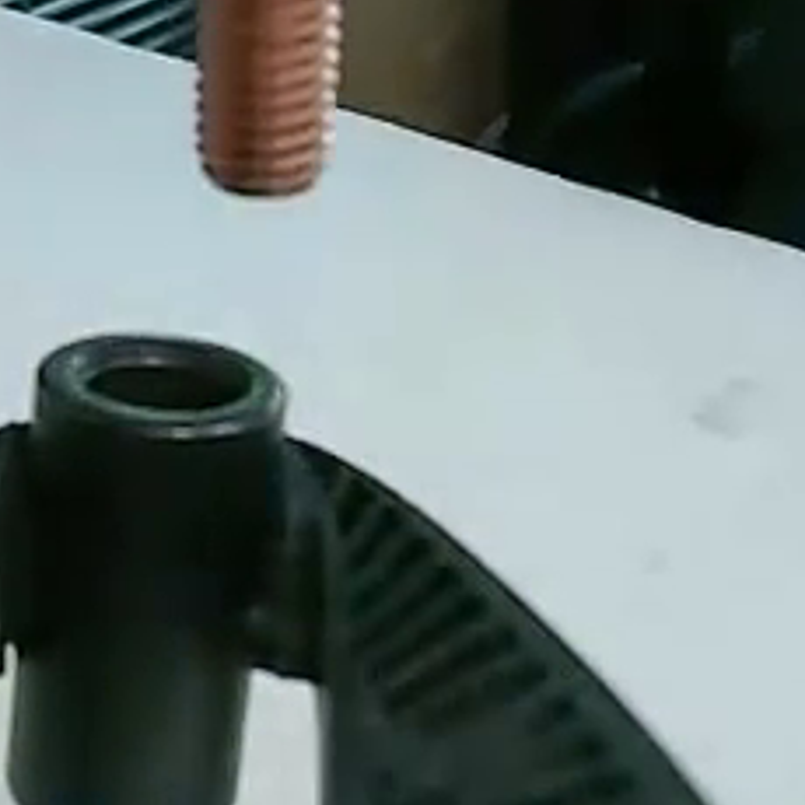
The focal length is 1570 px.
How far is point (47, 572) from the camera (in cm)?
11.1
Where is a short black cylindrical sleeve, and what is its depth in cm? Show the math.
Pixel: (152, 617)
Edges: (34, 585), (250, 605)
Apparent size = √((250 − 34)² + (605 − 585)²) = 217 px
True size ≈ 1.6 cm
Distance from the camera = focal length × true size / apparent size = 1570 × 1.6 / 217 = 11.6 cm
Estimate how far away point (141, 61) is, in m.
0.561
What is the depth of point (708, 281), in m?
0.431
